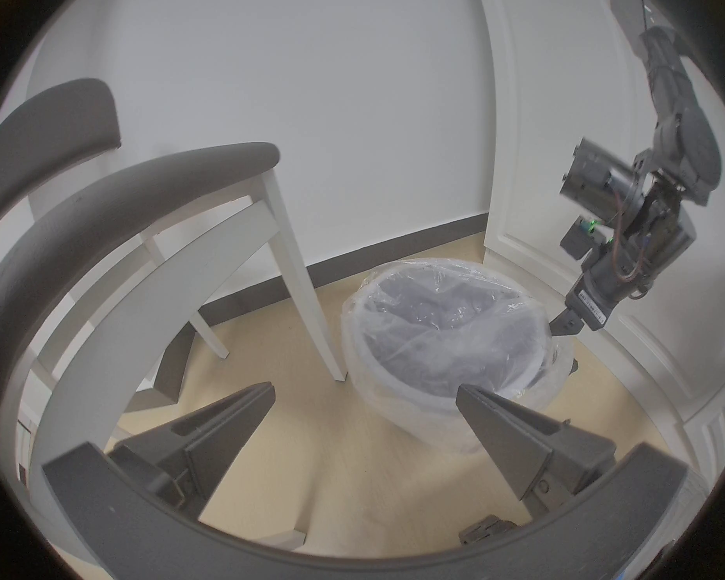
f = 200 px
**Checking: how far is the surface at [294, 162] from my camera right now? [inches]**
The surface at [294, 162] sits about 18.3 inches away.

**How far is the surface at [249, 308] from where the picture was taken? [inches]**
Roughly 25.4 inches from the viewpoint.

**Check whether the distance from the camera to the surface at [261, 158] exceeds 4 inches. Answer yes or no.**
yes

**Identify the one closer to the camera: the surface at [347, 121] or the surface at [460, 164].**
The nearer one is the surface at [347, 121].

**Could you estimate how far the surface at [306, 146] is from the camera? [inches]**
About 17.7 inches.

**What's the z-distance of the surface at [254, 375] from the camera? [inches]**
That's 18.2 inches.

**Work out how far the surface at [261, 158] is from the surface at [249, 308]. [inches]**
24.4 inches

